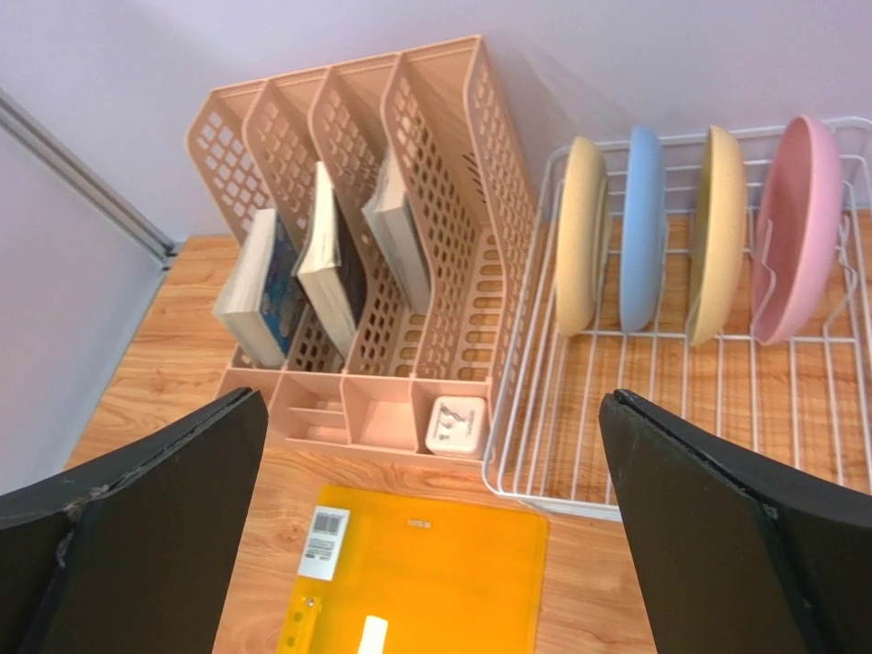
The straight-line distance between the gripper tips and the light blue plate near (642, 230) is 38.1 centimetres.
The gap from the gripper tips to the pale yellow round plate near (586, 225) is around 42.2 centimetres.
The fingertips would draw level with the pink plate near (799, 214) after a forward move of 26.8 centimetres.
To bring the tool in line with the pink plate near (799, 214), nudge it right.
